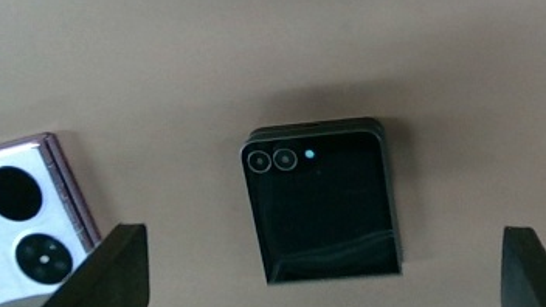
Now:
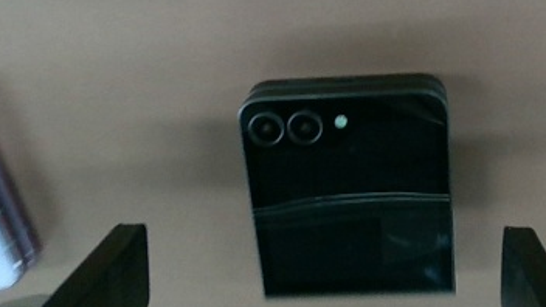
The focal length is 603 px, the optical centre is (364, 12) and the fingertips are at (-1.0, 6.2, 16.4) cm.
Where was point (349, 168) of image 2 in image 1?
[318, 186]
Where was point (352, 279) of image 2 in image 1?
[327, 268]
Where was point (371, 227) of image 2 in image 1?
[337, 228]
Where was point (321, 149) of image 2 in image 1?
[298, 174]
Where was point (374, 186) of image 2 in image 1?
[336, 199]
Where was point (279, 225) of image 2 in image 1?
[273, 230]
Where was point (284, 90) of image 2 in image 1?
[270, 134]
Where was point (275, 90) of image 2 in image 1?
[264, 134]
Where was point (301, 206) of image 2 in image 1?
[287, 216]
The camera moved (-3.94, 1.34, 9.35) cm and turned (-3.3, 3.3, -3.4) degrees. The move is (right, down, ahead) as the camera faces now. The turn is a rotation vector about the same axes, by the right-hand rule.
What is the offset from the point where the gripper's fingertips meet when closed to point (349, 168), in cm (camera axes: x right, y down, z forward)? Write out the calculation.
In image 1: (318, 186)
Lens distortion: small
Corrected for the turn = (318, 186) rotated by (3.3, -3.3, 3.4) degrees = (275, 146)
Disparity in x = 275 - 349 = -74 px
Pixels from centre = 275 - 364 = -89 px
Depth = (focal length × move right - pixels from centre × move ahead) / disparity = (603 × (-3.94) - (-89) × 9.35) / (-74) = (-2375.82 - (-832.15)) / (-74) = -1543.67 / (-74) = 20.9 cm
Right of the camera = (x - centre x) × depth / focal length = (349 - 364) × 20.9 / 603 = -0.5 cm
Down from the camera = (y - centre y) × depth / focal length = (168 - 12) × 20.9 / 603 = 5.4 cm
Offset = (right, down, depth) - fingertips = (-0.5, 5.4, 20.9) - (-1.0, 6.2, 16.4) = (0.5, -0.8, 4.5) cm
Is that point where the fingertips would close? no
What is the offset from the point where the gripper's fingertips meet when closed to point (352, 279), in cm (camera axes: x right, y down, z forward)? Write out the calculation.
In image 1: (327, 268)
Lens distortion: small
Corrected for the turn = (327, 268) rotated by (3.3, -3.3, 3.4) degrees = (279, 226)
Disparity in x = 279 - 352 = -73 px
Pixels from centre = 279 - 364 = -85 px
Depth = (focal length × move right - pixels from centre × move ahead) / disparity = (603 × (-3.94) - (-85) × 9.35) / (-73) = (-2375.82 - (-794.75)) / (-73) = -1581.07 / (-73) = 21.7 cm
Right of the camera = (x - centre x) × depth / focal length = (352 - 364) × 21.7 / 603 = -0.4 cm
Down from the camera = (y - centre y) × depth / focal length = (279 - 12) × 21.7 / 603 = 9.6 cm
Offset = (right, down, depth) - fingertips = (-0.4, 9.6, 21.7) - (-1.0, 6.2, 16.4) = (0.6, 3.4, 5.3) cm
Is that point where the fingertips would close? no
